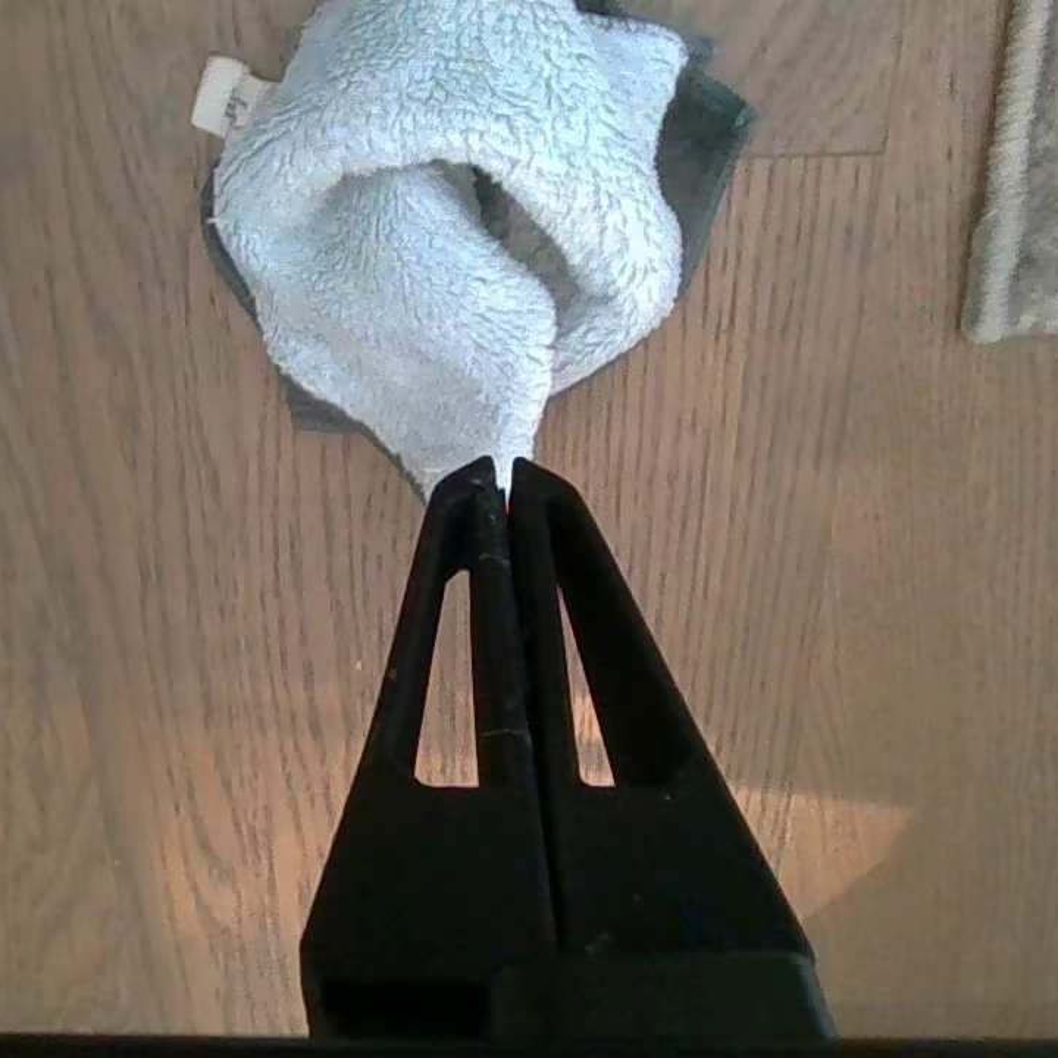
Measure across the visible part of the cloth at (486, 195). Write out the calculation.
Physical size: about 13.7 cm
Edge pixels: (254, 316), (708, 80)
Size in pixels = sqrt((708 - 254)^2 + (316 - 80)^2) = 512 px
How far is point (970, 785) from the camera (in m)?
0.350
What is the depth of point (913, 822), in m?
0.357
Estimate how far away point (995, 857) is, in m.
0.364
